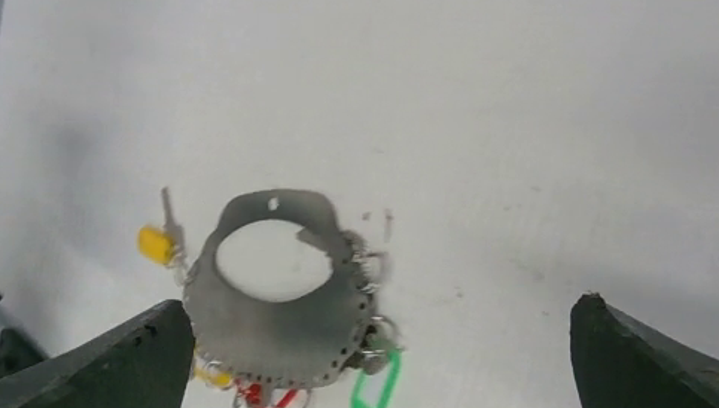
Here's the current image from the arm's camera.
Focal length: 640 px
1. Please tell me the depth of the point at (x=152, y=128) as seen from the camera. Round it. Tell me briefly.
About 50 centimeters from the camera.
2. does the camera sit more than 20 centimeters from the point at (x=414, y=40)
yes
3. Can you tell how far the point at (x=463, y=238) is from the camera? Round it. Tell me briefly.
31 centimeters or so.
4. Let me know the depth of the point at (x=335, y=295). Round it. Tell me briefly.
Its depth is about 36 centimeters.
